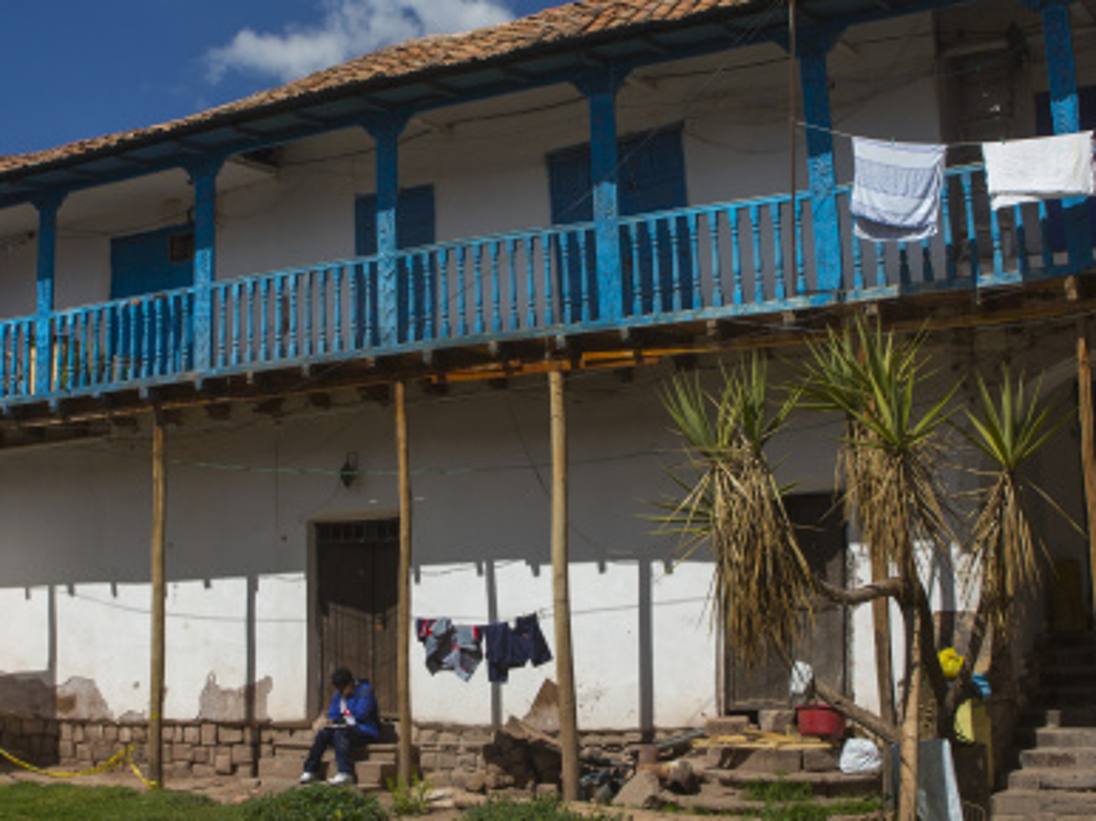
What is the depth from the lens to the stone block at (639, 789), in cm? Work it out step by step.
Edges: (648, 769), (618, 805)
Actual size parallel to the image plane ~ 35.5 cm
Size in the image = sqrt((648 - 618)**2 + (805 - 769)**2) = 47 px
Focal length ~ 1440 px
Depth = focal length * actual size / size in the image = 1440 * 35.5 / 47 = 1087.7 cm
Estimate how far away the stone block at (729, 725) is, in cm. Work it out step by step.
Edges: (704, 726), (749, 724)
Actual size parallel to the image plane ~ 37.1 cm
Size in the image = sqrt((749 - 704)**2 + (726 - 724)**2) = 45 px
Depth = focal length * actual size / size in the image = 1440 * 37.1 / 45 = 1187.2 cm
